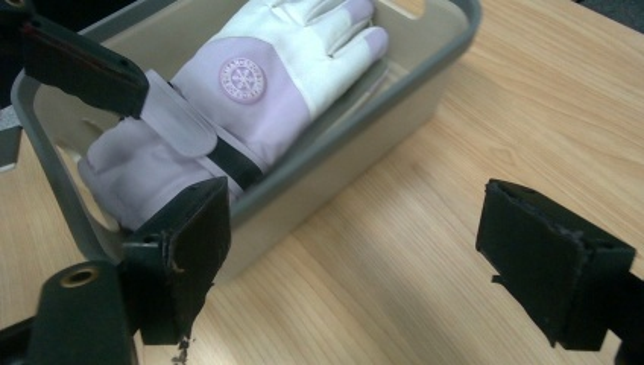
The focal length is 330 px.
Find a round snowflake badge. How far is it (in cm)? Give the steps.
Position in the image: (242, 79)
Edge pixels: (220, 80), (265, 80)
Span in the image = 265 - 220 = 45 px
Actual span ≈ 2.8 cm
Depth = focal length · actual span / span in the image = 330 · 2.8 / 45 = 20.5 cm
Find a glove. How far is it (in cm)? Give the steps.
Position in the image: (293, 49)
Edge pixels: (192, 60), (283, 151)
Span in the image = √((283 - 192)² + (151 - 60)²) = 129 px
Actual span ≈ 8.6 cm
Depth = focal length · actual span / span in the image = 330 · 8.6 / 129 = 22.0 cm
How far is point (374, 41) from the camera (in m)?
0.242
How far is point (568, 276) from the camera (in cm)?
6.5
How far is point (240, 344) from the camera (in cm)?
20.8
